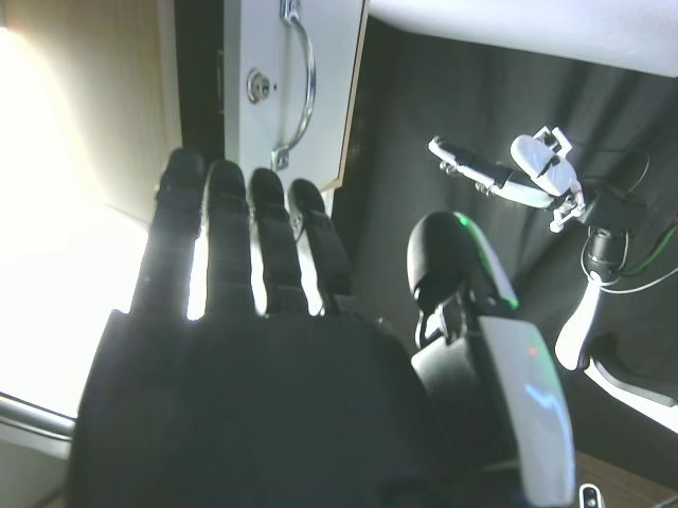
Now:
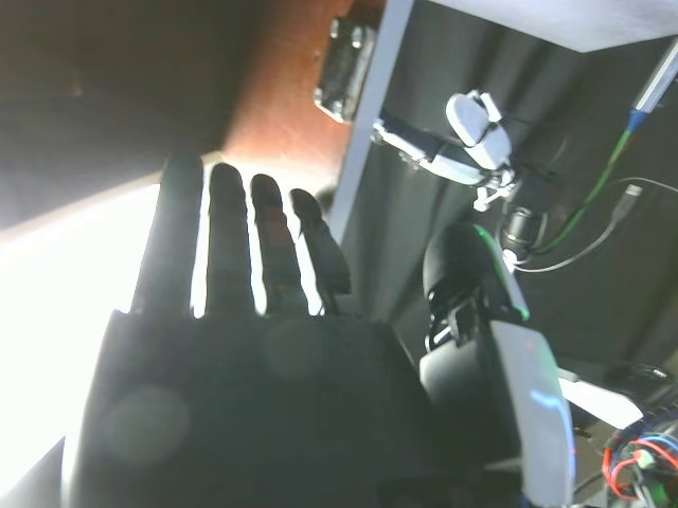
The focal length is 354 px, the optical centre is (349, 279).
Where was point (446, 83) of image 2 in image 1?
[531, 122]
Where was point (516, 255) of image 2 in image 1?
[601, 276]
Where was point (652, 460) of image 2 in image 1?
out of view
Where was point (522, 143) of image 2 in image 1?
[615, 168]
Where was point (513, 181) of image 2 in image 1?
[585, 203]
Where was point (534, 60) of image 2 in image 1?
[621, 93]
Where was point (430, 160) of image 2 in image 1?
[500, 186]
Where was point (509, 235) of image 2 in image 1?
[592, 257]
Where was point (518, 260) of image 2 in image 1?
[604, 282]
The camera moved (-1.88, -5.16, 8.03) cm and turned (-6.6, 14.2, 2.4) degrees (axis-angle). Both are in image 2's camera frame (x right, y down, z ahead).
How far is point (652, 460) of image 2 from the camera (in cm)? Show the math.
Match in image 1: out of view, so can't triangulate
Depth by eye ~ 32.5 cm
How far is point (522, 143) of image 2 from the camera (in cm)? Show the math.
Match in image 1: (615, 168)
Lens distortion: small
With the camera's turn undone = (615, 168) rotated by (6.6, -14.2, -2.4) degrees = (500, 132)
Shift in x = 500 - 522 = -22 px
Pixels from centre = 500 - 349 = 151 px
Depth = (focal length * move right - pixels from centre * move ahead) / shift = (354 * (-1.88) - 151 * 8.03) / (-22) = (-665.52 - 1212.53) / (-22) = -1878.05 / (-22) = 85.4 cm
